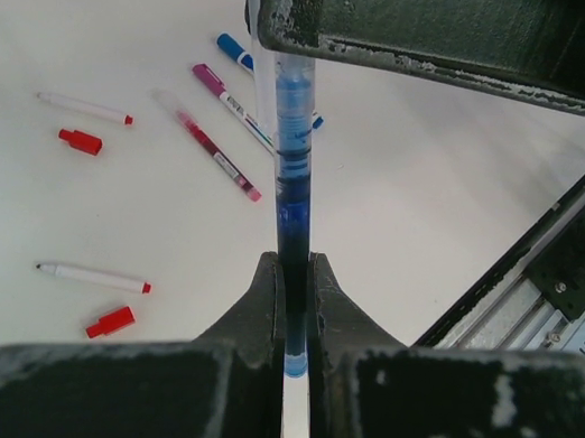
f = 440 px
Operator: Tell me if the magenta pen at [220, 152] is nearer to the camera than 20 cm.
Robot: No.
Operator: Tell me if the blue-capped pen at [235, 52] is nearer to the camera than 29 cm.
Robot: No.
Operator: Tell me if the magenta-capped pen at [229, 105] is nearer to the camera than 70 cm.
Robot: Yes.
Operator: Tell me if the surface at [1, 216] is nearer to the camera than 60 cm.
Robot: Yes.
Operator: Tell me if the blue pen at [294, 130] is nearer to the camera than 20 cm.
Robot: Yes.
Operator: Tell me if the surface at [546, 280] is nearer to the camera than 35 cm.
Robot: No.
